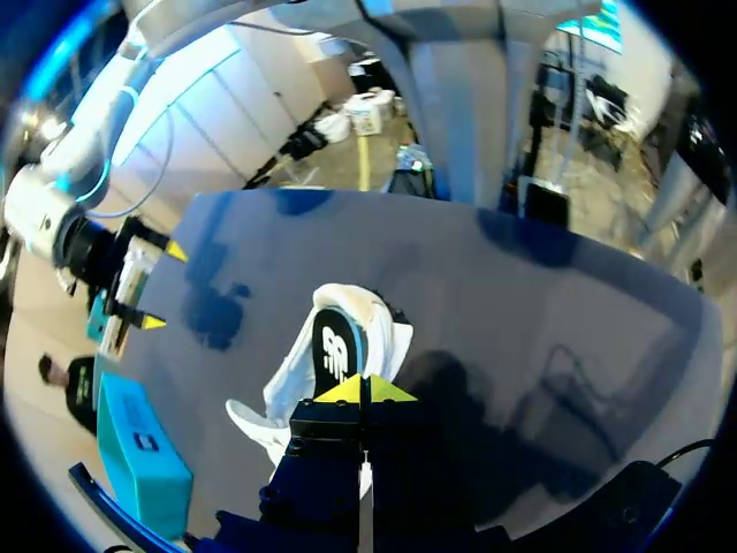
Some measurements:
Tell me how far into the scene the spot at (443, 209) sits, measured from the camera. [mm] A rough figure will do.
341
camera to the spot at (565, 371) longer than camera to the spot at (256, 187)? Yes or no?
no
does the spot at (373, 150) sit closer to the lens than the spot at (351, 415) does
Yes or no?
no
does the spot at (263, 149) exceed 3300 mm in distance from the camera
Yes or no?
no
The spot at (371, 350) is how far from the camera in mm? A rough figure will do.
200
